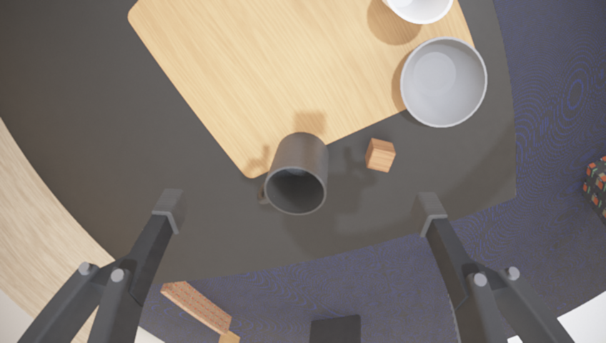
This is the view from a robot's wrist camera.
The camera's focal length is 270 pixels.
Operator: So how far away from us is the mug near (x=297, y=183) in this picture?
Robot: about 440 millimeters
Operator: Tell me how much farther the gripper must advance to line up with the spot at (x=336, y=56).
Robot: about 286 millimeters
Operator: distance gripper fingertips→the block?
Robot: about 300 millimeters
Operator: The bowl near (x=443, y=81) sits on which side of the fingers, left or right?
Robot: right
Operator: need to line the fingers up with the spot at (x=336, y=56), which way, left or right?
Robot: right
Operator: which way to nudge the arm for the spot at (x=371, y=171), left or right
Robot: right
